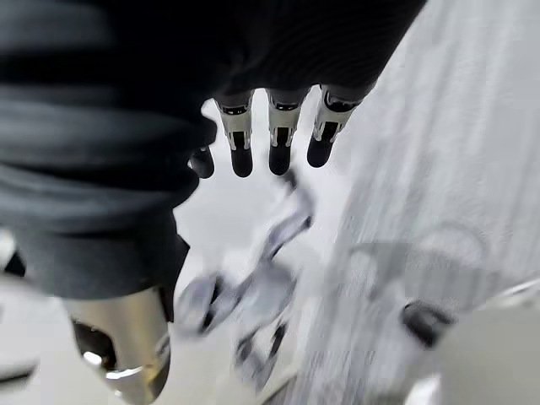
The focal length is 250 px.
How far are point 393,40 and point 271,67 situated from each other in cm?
3.1

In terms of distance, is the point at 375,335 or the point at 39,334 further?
the point at 375,335

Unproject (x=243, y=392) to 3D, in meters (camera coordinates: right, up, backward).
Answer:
(-0.028, -0.267, -0.379)

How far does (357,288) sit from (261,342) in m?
0.25

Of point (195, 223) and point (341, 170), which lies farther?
point (341, 170)

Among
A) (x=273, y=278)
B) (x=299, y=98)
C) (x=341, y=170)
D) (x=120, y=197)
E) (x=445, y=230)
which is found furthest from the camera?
(x=341, y=170)

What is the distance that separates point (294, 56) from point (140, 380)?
0.10 m

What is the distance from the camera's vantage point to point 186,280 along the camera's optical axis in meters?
0.24

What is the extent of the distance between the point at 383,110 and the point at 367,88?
0.55 meters

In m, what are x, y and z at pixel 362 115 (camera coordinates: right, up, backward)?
(0.224, 0.219, -0.574)

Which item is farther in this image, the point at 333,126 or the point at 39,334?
the point at 39,334

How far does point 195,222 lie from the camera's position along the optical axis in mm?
230

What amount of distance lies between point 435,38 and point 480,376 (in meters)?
0.59

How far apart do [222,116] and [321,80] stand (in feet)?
0.19

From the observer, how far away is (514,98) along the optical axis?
0.43 metres

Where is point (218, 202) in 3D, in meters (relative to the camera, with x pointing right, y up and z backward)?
(-0.042, 0.009, -0.247)

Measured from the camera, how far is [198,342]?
27.2 cm

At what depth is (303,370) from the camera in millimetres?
581

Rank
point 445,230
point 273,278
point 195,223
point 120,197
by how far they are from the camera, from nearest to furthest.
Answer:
point 120,197 → point 195,223 → point 273,278 → point 445,230

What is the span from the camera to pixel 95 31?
3.5cm

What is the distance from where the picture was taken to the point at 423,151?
49.6 cm

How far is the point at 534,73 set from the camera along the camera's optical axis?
0.41 m

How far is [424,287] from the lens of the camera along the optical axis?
1.546 feet
